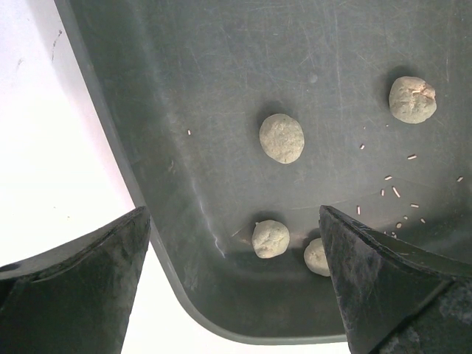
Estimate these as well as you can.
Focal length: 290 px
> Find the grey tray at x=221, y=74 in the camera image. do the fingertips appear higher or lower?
The fingertips are lower in the camera image.
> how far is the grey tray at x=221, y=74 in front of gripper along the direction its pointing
About 11.0 cm along the axis.
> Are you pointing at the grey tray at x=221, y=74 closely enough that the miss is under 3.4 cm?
Yep
